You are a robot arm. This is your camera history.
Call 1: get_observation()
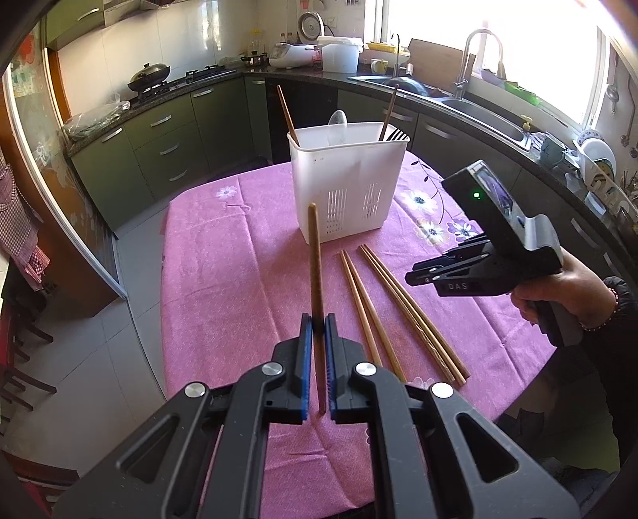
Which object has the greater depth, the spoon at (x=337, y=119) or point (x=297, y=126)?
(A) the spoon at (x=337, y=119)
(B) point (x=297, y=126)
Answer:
(B)
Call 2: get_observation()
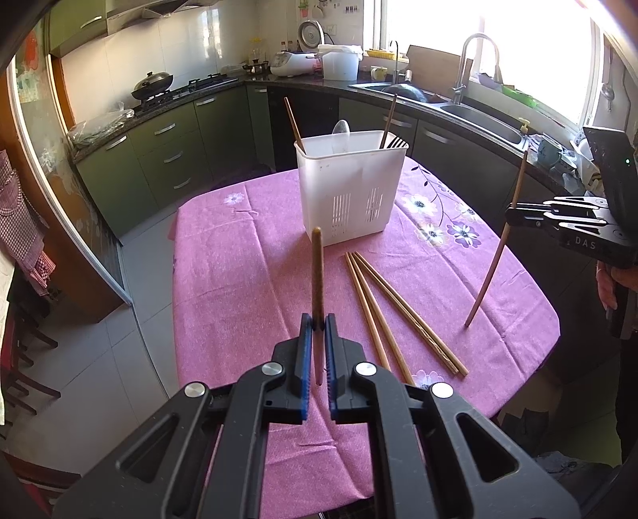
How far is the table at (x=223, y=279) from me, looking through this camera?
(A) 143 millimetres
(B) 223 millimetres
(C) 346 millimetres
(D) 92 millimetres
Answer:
(C)
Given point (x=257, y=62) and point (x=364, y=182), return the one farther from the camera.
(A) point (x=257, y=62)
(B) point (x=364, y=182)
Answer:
(A)
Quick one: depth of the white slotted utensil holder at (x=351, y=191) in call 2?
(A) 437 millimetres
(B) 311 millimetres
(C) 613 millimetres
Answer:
(B)
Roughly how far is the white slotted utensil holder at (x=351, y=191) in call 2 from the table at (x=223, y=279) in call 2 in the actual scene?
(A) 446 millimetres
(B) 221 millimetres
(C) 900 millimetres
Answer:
(B)
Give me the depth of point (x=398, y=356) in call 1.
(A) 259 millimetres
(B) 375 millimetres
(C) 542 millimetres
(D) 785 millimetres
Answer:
(A)
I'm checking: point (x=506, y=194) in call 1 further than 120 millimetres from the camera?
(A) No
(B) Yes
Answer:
(B)
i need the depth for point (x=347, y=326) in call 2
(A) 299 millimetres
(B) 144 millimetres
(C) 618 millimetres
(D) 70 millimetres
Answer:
(A)
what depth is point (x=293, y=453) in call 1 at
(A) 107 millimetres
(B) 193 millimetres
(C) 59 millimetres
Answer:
(B)
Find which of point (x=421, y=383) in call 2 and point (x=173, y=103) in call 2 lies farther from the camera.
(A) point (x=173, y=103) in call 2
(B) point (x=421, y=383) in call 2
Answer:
(A)
